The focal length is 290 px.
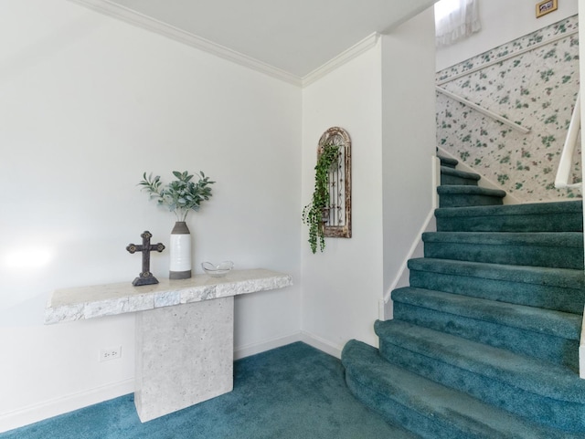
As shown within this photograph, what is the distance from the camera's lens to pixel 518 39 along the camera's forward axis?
3.16 meters

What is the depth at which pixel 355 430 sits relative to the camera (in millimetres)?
1631

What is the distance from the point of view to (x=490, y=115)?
10.9 feet

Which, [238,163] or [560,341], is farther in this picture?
[238,163]

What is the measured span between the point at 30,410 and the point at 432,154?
3.45 m

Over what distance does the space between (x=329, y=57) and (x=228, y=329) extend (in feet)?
7.94

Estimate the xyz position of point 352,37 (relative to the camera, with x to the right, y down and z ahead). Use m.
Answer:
(0.48, -1.45, 2.34)

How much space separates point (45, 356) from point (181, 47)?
2321 millimetres

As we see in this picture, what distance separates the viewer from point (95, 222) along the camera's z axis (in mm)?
1929

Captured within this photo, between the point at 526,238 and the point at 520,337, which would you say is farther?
the point at 526,238

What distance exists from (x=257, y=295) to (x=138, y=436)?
128 cm

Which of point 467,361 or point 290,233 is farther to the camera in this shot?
point 290,233

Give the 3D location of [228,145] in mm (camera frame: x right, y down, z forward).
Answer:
(-553, -636, 2518)

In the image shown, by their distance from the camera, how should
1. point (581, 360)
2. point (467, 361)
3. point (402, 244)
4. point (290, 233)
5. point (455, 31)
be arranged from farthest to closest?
point (455, 31) > point (290, 233) > point (402, 244) > point (467, 361) > point (581, 360)

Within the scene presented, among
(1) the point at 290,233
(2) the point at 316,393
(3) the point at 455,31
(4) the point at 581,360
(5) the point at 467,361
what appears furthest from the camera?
(3) the point at 455,31

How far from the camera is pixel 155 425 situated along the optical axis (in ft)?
5.53

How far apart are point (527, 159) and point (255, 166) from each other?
285 centimetres

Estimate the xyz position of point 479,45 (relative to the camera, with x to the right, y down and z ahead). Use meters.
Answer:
(2.22, -2.08, 3.49)

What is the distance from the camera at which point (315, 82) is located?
289 centimetres

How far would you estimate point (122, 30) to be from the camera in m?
2.05

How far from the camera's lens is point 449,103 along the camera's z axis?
12.3 feet

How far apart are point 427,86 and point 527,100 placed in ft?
4.19

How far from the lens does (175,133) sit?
2.25 meters
